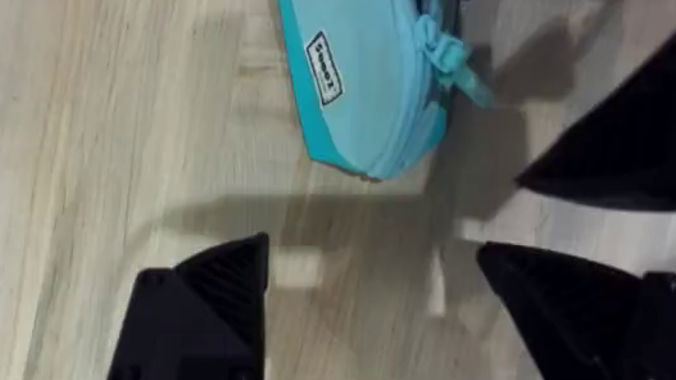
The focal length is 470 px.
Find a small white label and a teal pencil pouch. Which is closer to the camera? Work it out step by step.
Small white label: pixel (320, 57), depth ≈ 23.1 cm
Teal pencil pouch: pixel (377, 54), depth ≈ 19.5 cm
Depths: 19.5 < 23.1
Answer: teal pencil pouch
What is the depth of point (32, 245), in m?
0.287
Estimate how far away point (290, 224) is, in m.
0.272
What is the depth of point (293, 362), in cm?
27.1
